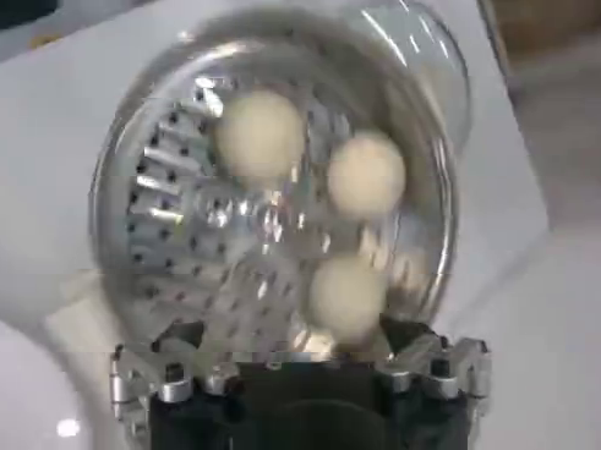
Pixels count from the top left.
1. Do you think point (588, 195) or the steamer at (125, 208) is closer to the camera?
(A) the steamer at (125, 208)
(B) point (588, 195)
A
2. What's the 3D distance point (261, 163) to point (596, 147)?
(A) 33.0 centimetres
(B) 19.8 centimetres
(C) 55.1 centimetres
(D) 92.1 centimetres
D
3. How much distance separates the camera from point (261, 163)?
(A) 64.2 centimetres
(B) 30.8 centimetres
B
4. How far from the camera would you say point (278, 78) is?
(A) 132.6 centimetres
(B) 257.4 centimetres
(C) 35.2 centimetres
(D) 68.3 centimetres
C
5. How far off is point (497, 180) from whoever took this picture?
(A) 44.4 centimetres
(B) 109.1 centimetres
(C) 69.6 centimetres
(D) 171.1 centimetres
C
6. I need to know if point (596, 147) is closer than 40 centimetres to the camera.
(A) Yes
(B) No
B
